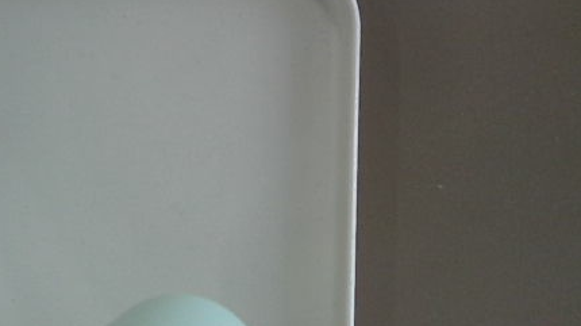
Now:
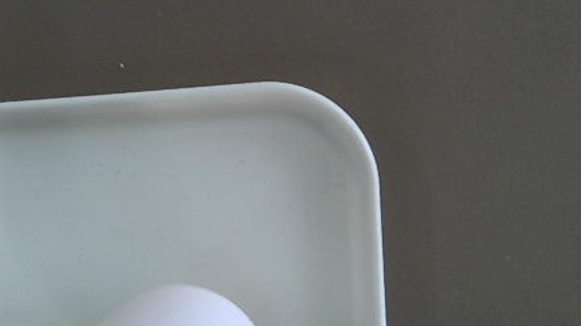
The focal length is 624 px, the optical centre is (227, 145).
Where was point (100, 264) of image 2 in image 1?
[96, 107]
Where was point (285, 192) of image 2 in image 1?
[277, 47]
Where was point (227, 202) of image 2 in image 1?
[223, 53]
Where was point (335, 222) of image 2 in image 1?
[319, 76]
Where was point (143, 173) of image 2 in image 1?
[148, 22]
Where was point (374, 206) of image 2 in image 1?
[355, 61]
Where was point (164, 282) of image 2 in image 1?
[155, 126]
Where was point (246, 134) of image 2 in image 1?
out of view
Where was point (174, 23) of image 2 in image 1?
out of view
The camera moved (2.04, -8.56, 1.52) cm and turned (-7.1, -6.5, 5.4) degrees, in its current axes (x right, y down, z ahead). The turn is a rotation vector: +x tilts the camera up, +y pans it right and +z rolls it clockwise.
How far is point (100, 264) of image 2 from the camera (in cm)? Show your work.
Same point in image 1: (96, 107)
Lens distortion: small
Corrected for the turn = (96, 107) rotated by (7.1, 6.5, -5.4) degrees = (161, 39)
Parallax in y = 39 - 264 = -225 px
Pixels from centre = 39 - 145 = -106 px
Depth = (focal length * move down - pixels from centre * move ahead) / parallax = (624 * (-8.56) - (-106) * 1.52) / (-225) = (-5341.44 - (-161.12)) / (-225) = -5180.32 / (-225) = 23.0 cm
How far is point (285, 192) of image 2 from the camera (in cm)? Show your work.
Same point in image 1: (277, 47)
Lens distortion: small
Corrected for the turn = (277, 47) rotated by (7.1, 6.5, -5.4) degrees = (338, -44)
Parallax in y = -44 - 192 = -236 px
Pixels from centre = -44 - 145 = -189 px
Depth = (focal length * move down - pixels from centre * move ahead) / parallax = (624 * (-8.56) - (-189) * 1.52) / (-236) = (-5341.44 - (-287.28)) / (-236) = -5054.16 / (-236) = 21.4 cm
